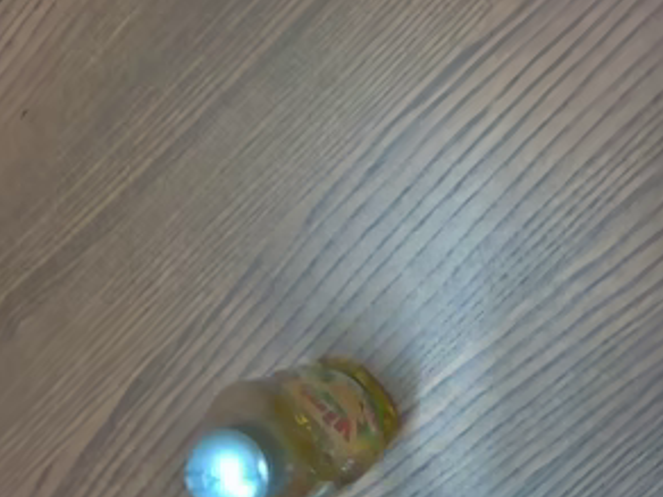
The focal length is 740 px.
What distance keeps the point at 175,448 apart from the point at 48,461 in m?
0.090

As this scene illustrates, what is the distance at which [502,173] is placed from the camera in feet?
1.286

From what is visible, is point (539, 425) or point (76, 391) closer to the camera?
point (539, 425)

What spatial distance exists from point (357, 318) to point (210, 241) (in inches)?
3.96

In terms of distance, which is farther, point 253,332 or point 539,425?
point 253,332

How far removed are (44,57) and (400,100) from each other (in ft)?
0.777

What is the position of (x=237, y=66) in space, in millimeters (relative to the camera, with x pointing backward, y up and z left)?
(-440, 107, 55)

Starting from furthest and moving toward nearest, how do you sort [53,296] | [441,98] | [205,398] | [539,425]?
[53,296] → [205,398] → [441,98] → [539,425]

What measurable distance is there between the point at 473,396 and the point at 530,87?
166 millimetres

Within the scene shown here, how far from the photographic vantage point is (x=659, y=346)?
1.195 ft

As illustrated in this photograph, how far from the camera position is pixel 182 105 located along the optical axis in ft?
1.472

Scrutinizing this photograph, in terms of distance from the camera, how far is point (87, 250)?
0.462 metres

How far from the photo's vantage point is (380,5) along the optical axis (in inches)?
16.42

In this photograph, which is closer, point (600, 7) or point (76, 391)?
point (600, 7)

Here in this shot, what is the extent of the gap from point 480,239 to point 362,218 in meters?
0.066

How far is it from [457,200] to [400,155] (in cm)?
4.1

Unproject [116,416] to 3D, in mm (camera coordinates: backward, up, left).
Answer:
(-449, -103, 131)

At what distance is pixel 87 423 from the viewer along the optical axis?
1.491 ft

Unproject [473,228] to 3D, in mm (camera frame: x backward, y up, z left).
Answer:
(-395, 11, -76)

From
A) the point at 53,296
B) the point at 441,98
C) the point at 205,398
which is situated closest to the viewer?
the point at 441,98

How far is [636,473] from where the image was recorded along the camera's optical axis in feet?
1.192

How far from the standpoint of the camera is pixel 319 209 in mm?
420

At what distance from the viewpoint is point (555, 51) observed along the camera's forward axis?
1.275 ft
